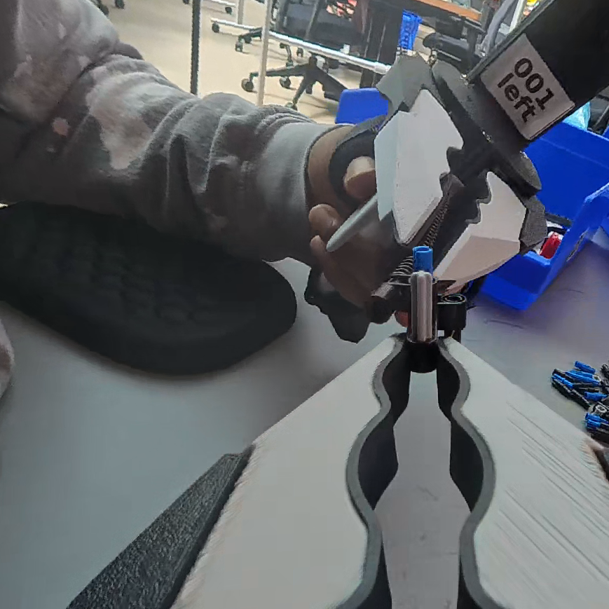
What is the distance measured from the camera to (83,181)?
1.216 ft

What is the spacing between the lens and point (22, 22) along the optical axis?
34.7cm

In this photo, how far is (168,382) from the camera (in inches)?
11.95

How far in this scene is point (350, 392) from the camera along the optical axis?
0.11 m

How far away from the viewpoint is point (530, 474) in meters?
0.08

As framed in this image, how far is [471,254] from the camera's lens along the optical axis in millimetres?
177

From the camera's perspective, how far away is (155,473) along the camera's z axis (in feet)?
0.82
